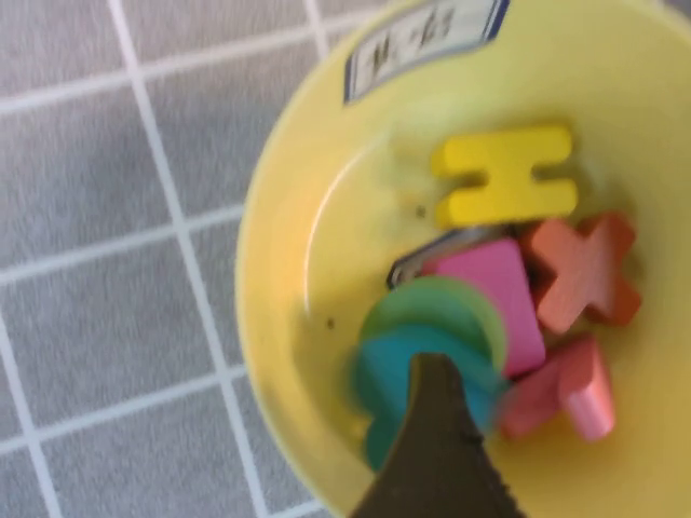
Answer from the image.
How far back from the lens is the green disc at (443, 305) (cm)? Format: JSON
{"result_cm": 14.8}

How far back from the lens is the yellow bowl at (260, 271) (cm)? Format: JSON
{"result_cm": 13.1}

How far back from the lens is the spot at (228, 174) (cm)? Format: JSON
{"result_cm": 16.7}

